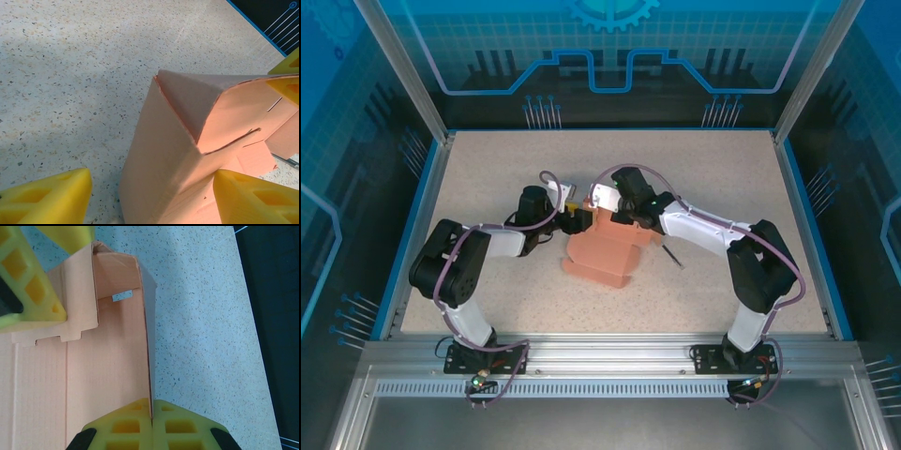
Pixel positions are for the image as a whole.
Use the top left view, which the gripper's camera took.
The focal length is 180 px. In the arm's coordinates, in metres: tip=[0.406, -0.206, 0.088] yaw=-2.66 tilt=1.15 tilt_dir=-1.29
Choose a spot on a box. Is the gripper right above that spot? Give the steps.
Box: at (177, 140)
Spot straight below the gripper: (151, 178)
Offset right in the image ≈ -0.005 m, after correcting for the viewing angle (in raw pixels, the point is right of the landing spot)
Offset up in the image ≈ 0.005 m
Image right, in the arm's axes = (cos(yaw), sin(yaw)) = (cos(-2.66), sin(-2.66)) = (-0.886, -0.463)
Image up, in the arm's axes = (-sin(yaw), cos(yaw)) = (0.463, -0.886)
Move = offset right × image right + offset up × image up = -0.005 × (-0.886, -0.463) + 0.005 × (0.463, -0.886) = (0.007, -0.002) m
New position = tip + move = (0.406, -0.206) + (0.007, -0.002) = (0.413, -0.208) m
Distance to move = √(0.007² + (-0.002)²) = 0.007 m
Lined up (within 0.02 m)? 0.007 < 0.02, so yes
